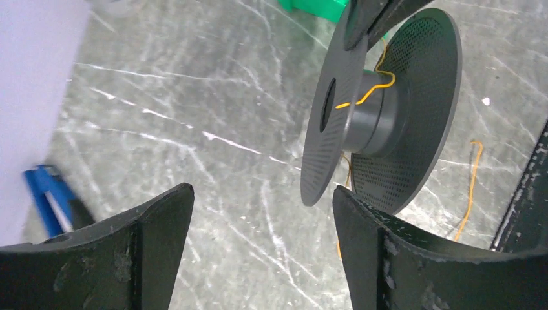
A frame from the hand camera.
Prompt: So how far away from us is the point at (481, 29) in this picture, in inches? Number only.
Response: 14.3

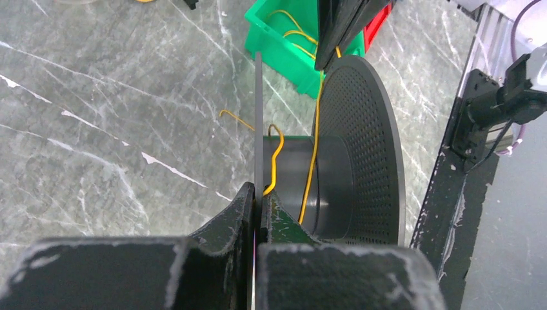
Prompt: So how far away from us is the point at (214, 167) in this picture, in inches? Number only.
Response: 15.8

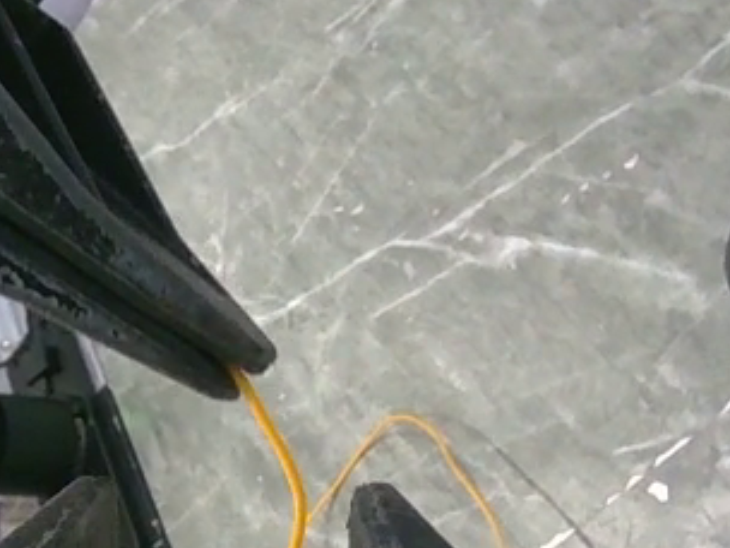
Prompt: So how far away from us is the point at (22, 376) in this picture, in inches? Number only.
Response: 27.3

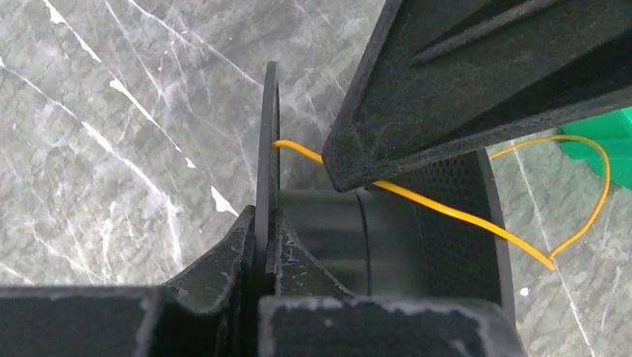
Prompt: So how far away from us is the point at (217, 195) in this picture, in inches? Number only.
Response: 12.1

